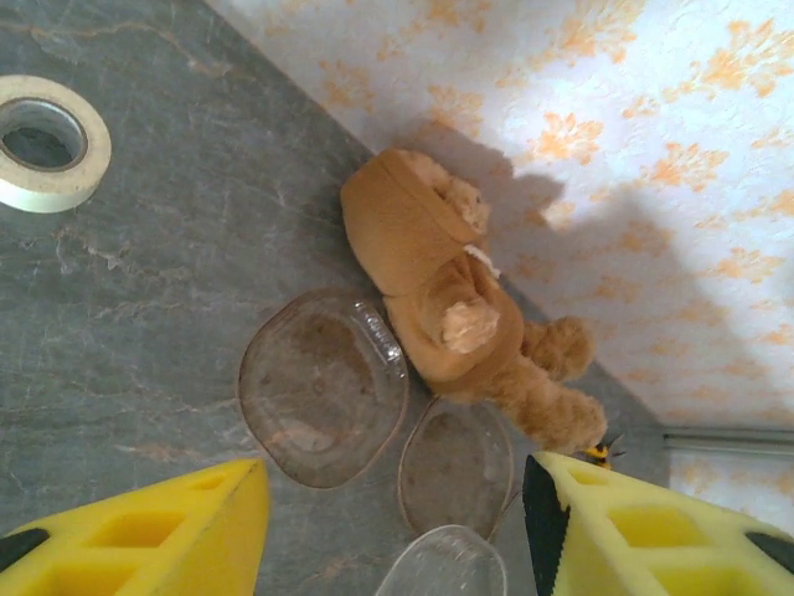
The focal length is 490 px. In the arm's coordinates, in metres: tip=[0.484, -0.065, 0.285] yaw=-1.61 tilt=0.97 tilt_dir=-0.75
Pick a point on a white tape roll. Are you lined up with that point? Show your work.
White tape roll: at (51, 143)
Going straight down, the gripper lands at: (90, 436)
Gap right in the picture ≈ -0.042 m
Gap up in the picture ≈ 0.171 m
Picture right, in the arm's axes = (cos(yaw), sin(yaw)) = (cos(-1.61), sin(-1.61)) = (-0.039, -0.999)
Picture up, in the arm's axes = (-sin(yaw), cos(yaw)) = (0.999, -0.039)
Move = gap right · picture right + gap up · picture up = -0.042 · (-0.039, -0.999) + 0.171 · (0.999, -0.039) = (0.172, 0.035) m
Goal = tip + move = (0.484, -0.065) + (0.172, 0.035) = (0.656, -0.030) m
Distance to move = √(0.172² + 0.035²) = 0.176 m
Lined up (within 0.02 m)? 0.176 ≥ 0.02, so no
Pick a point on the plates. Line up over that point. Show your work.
Plates: at (319, 388)
Going straight down, the gripper lands at: (90, 436)
Gap right in the picture ≈ 0.157 m
Gap up in the picture ≈ 0.032 m
Picture right, in the arm's axes = (cos(yaw), sin(yaw)) = (cos(-1.61), sin(-1.61)) = (-0.039, -0.999)
Picture up, in the arm's axes = (-sin(yaw), cos(yaw)) = (0.999, -0.039)
Move = gap right · picture right + gap up · picture up = 0.157 · (-0.039, -0.999) + 0.032 · (0.999, -0.039) = (0.026, -0.158) m
Goal = tip + move = (0.484, -0.065) + (0.026, -0.158) = (0.510, -0.223) m
Distance to move = √(0.026² + (-0.158)²) = 0.160 m
Lined up already (within 0.02 m)? 0.160 ≥ 0.02, so no
